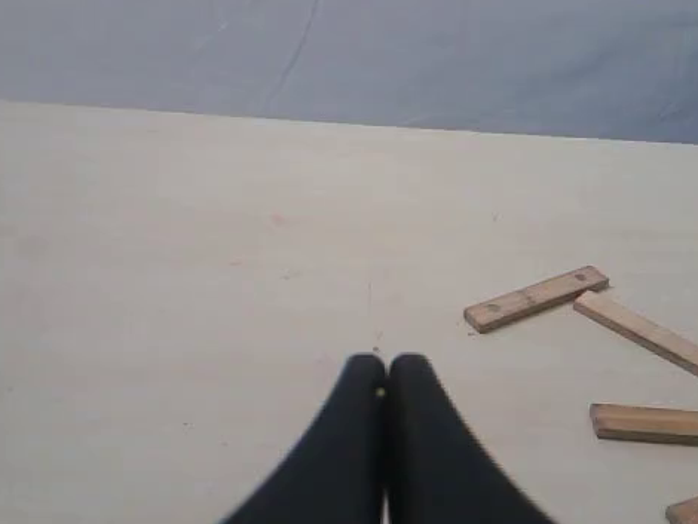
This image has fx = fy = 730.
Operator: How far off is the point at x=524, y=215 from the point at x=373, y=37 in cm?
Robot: 29.3 centimeters
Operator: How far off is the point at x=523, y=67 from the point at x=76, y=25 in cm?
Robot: 45.5 centimeters
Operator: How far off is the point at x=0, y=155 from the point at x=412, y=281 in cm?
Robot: 34.7 centimeters
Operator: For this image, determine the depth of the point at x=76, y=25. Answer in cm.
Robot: 72.6 centimeters
